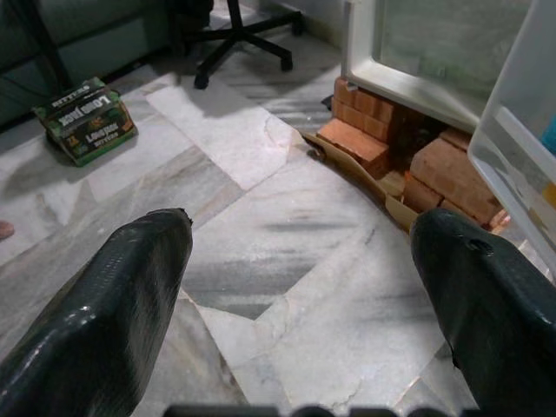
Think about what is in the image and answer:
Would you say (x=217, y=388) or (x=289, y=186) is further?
(x=289, y=186)

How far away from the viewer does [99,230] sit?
1021 millimetres

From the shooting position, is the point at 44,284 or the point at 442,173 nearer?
the point at 442,173

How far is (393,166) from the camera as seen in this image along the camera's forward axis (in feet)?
3.395

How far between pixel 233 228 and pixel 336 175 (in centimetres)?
34.2

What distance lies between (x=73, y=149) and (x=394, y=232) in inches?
40.58

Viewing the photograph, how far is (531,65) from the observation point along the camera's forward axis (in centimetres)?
51.9

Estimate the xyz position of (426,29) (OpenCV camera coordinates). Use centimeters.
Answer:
(33.5, -42.4, 81.5)

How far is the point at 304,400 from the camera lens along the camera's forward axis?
2.296 ft

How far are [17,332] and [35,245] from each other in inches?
10.24

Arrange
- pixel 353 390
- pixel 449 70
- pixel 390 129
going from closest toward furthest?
pixel 353 390 → pixel 449 70 → pixel 390 129

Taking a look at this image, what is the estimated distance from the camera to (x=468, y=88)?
32.50 inches

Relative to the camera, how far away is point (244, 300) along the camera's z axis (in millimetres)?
841

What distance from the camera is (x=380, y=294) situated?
813mm

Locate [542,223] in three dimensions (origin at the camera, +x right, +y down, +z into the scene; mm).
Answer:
(389, 19, 527)

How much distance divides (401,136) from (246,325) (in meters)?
0.683

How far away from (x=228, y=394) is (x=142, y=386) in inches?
29.09

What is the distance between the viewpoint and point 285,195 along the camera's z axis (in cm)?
102.0

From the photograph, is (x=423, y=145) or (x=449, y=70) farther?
(x=423, y=145)

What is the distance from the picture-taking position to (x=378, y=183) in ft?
3.021

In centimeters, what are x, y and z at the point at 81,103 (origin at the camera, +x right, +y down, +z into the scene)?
(-66.4, -35.3, 115.0)

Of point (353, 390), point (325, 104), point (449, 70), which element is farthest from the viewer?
point (325, 104)

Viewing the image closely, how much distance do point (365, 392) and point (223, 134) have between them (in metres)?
0.902
